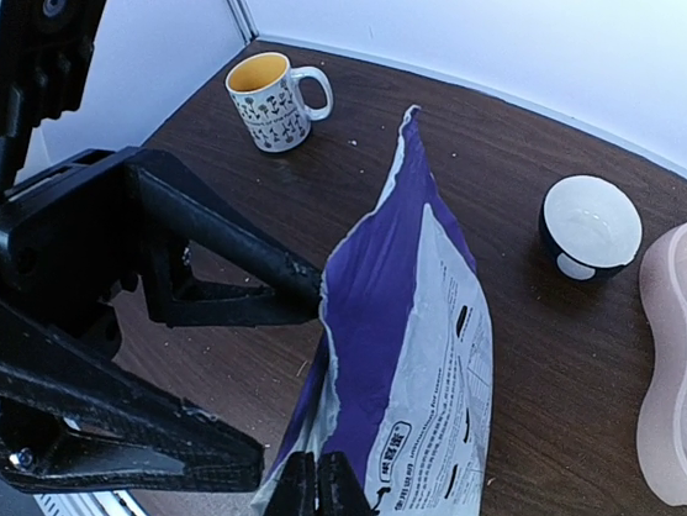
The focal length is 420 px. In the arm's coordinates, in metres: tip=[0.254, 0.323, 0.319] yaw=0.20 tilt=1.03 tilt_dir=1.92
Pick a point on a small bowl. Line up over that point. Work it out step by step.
Small bowl: at (591, 222)
Spot straight below the gripper: (399, 482)
Error right in the image ≈ 0.245 m
Error up in the image ≈ 0.228 m
Image right, in the arm's axes = (cos(yaw), sin(yaw)) = (cos(0.20), sin(0.20)) = (0.980, 0.199)
Image up, in the arm's axes = (-sin(yaw), cos(yaw)) = (-0.199, 0.980)
Move = error right × image right + error up × image up = 0.245 × (0.980, 0.199) + 0.228 × (-0.199, 0.980) = (0.195, 0.272) m
Goal = tip + move = (0.254, 0.323) + (0.195, 0.272) = (0.449, 0.595) m
Length of the move = √(0.195² + 0.272²) = 0.335 m
Lined up to begin with (within 0.02 m)? 0.335 ≥ 0.02, so no
